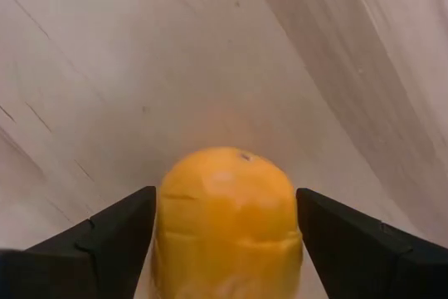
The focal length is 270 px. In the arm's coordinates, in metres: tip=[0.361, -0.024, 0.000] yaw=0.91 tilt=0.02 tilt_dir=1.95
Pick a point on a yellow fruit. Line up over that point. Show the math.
Yellow fruit: pixel (226, 254)
Spot straight below the gripper: (231, 196)
Offset right in the picture ≈ -0.003 m
Offset up in the picture ≈ -0.009 m
Picture right, in the arm's axes = (cos(yaw), sin(yaw)) = (cos(0.91), sin(0.91)) = (0.614, 0.790)
Picture up, in the arm's axes = (-sin(yaw), cos(yaw)) = (-0.790, 0.614)
Move = offset right · picture right + offset up · picture up = -0.003 · (0.614, 0.790) + (-0.009) · (-0.790, 0.614) = (0.005, -0.008) m
Target = tip + move = (0.361, -0.024) + (0.005, -0.008) = (0.366, -0.032) m
Length of the move = √(0.005² + (-0.008)²) = 0.009 m
Already lined up (within 0.02 m)? 0.009 < 0.02, so yes
